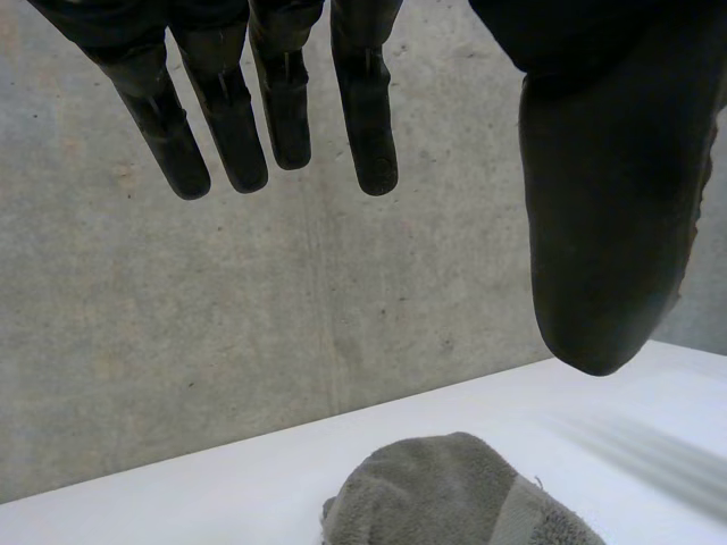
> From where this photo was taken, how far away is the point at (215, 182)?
63.2 centimetres
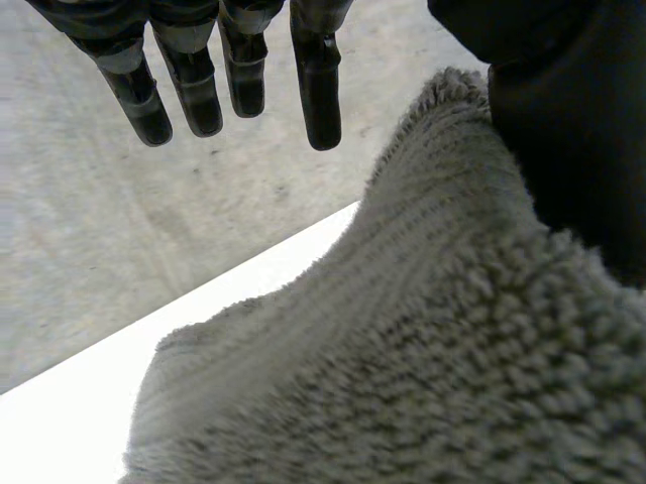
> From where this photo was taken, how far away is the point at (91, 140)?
50.5 centimetres
